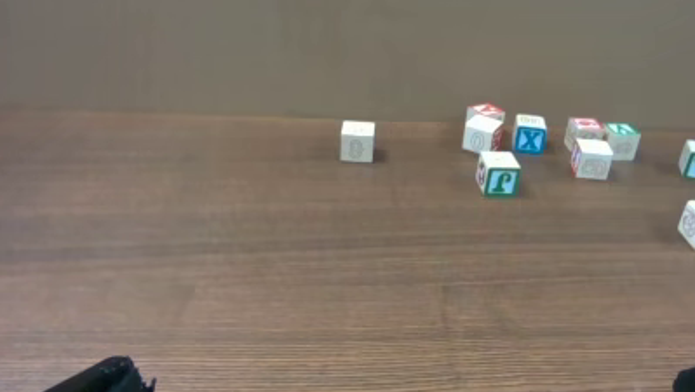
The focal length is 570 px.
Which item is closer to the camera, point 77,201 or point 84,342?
point 84,342

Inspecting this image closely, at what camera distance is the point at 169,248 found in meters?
0.421

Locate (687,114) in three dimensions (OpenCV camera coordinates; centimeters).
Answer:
(40.5, -9.8, 62.6)

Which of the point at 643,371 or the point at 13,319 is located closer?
the point at 643,371

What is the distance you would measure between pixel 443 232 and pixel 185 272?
0.190m

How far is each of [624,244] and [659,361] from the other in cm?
12.5

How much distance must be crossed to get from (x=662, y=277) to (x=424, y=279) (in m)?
0.179

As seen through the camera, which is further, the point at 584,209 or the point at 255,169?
the point at 255,169

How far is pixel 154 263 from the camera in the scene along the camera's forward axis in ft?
1.329

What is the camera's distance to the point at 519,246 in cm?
42.6

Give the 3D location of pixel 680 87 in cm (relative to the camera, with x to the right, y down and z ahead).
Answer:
(38.6, -12.6, 61.0)

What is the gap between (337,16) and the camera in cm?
57.7

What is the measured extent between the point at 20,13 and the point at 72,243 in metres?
0.288

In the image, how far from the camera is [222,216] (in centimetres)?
45.5

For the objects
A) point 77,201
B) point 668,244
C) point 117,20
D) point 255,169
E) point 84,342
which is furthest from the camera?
point 117,20

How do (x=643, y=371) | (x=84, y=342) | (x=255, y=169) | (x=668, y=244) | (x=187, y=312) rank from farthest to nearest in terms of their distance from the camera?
(x=255, y=169) → (x=668, y=244) → (x=187, y=312) → (x=84, y=342) → (x=643, y=371)

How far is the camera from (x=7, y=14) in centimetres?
58.3

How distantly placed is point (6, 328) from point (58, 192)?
15.6cm

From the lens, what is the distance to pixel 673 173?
0.535 m

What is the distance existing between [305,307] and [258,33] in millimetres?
329

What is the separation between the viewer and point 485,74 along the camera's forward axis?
60.6 centimetres

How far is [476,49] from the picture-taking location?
59.3 centimetres

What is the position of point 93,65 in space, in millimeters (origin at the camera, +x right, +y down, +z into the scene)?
(-255, -133, 607)
